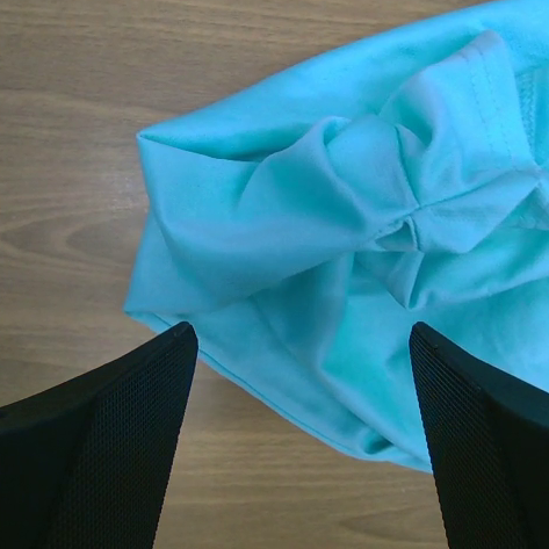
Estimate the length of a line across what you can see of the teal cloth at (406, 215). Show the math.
Physical span ~ 20.3 cm
Edge pixels: (406, 26), (406, 466)
Span in pixels = 466 - 26 = 440 px
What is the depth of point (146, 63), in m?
0.191
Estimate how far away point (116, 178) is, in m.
0.197
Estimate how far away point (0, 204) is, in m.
0.193
